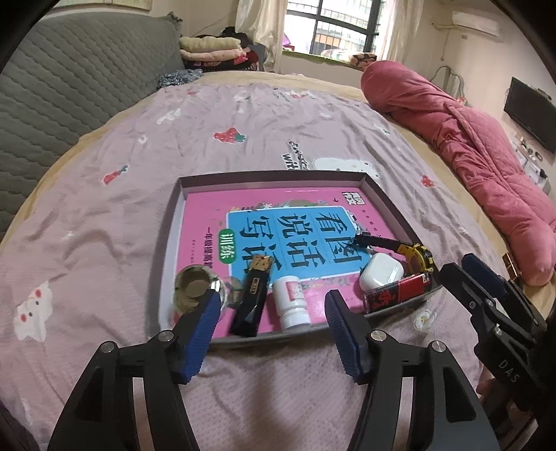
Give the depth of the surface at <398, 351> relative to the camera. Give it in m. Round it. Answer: 0.06
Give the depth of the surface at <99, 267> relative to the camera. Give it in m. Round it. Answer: 0.20
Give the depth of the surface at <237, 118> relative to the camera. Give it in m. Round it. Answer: 0.50
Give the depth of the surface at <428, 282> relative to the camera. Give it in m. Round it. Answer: 0.17
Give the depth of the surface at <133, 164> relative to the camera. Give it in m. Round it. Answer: 0.33
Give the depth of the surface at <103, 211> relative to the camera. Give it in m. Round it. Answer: 0.25
